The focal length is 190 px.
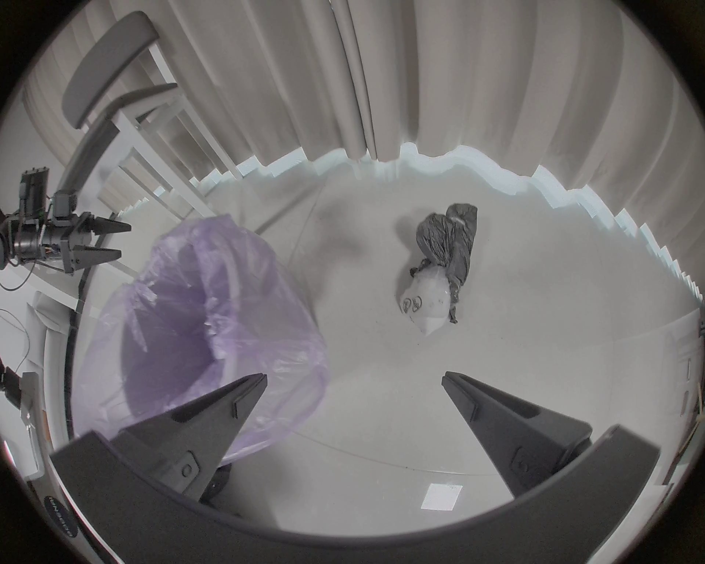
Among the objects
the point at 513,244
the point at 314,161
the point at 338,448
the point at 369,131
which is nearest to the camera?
the point at 338,448

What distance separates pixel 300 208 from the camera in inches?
19.02

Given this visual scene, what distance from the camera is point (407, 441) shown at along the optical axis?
0.786ft

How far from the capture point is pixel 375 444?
24.6cm

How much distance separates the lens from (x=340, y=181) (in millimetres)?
498

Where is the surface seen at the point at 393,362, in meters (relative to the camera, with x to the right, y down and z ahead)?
(0.069, 0.131, 0.296)

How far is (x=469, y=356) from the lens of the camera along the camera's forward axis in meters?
0.273

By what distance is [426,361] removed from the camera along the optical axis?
0.286 metres

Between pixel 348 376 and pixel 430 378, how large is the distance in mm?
135

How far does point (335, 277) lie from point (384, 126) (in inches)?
14.60

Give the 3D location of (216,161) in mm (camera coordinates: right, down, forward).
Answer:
(-541, -487, 583)

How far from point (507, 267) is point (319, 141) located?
58.3 centimetres

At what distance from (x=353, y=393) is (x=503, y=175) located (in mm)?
650

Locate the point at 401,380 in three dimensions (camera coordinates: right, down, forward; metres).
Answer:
(0.081, 0.158, 0.282)

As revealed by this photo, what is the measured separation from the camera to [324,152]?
516mm

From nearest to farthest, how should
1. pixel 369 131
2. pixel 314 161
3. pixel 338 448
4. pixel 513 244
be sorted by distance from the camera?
1. pixel 338 448
2. pixel 513 244
3. pixel 369 131
4. pixel 314 161

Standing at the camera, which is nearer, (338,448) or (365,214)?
(338,448)

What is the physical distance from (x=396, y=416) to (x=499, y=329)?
0.230 metres

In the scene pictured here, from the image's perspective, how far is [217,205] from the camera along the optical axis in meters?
0.602

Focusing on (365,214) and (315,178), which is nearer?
(365,214)

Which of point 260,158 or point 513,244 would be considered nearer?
point 513,244

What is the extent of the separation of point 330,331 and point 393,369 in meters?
0.129

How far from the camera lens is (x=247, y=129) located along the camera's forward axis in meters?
0.446
